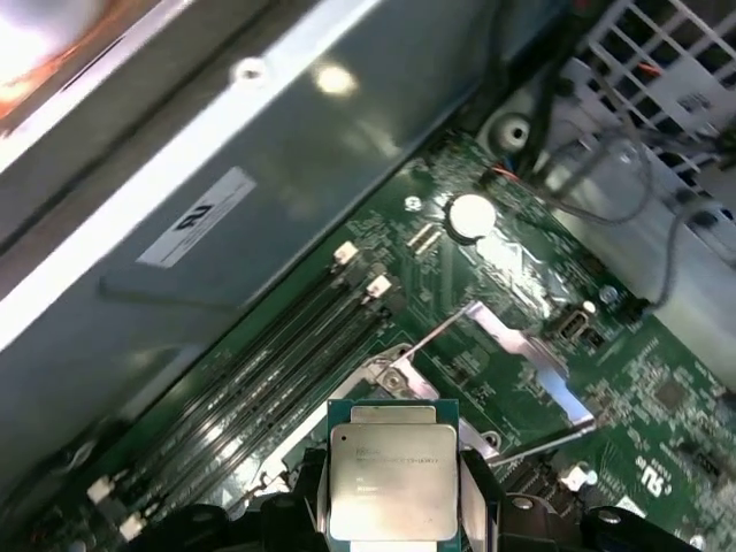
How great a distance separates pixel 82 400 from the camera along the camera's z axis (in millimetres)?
147

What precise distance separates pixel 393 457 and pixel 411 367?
6.3 cm

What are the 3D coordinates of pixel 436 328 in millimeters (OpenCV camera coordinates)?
(31, 22, 210)

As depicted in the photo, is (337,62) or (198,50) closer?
(198,50)

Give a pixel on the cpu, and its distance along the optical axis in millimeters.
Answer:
(391,472), 145 millimeters

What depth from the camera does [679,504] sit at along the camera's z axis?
0.20m

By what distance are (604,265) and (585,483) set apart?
9.7 cm

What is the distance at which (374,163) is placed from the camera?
0.19 m

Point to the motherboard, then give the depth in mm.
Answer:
(644, 381), 208 mm

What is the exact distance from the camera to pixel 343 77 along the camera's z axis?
10.4 centimetres

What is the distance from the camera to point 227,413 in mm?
205

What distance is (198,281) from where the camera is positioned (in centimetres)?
13.6

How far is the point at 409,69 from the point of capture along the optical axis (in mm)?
134

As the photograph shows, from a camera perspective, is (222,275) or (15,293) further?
(222,275)

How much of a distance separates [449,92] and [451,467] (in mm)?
146

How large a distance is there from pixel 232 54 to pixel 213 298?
11.0 centimetres

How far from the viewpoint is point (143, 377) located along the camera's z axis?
18.1 centimetres

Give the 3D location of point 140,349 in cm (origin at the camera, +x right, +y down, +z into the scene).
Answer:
(-7.4, 2.2, 14.8)

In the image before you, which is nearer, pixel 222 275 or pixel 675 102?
pixel 222 275
